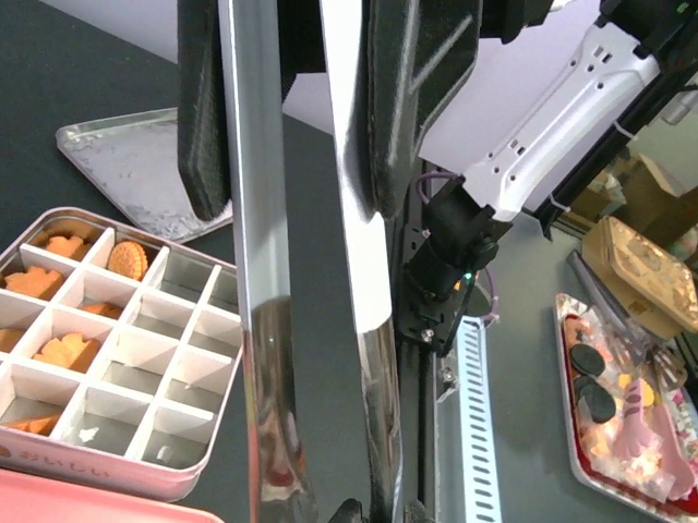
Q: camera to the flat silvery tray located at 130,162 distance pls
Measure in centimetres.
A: About 53.4 centimetres
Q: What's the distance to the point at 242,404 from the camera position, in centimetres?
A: About 40.1 centimetres
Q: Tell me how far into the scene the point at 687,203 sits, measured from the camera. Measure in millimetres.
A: About 2705 millimetres
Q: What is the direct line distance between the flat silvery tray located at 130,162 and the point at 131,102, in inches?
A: About 4.7 inches
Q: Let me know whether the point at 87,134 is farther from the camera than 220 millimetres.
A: Yes
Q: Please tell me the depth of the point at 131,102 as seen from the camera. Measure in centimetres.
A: About 60.8 centimetres
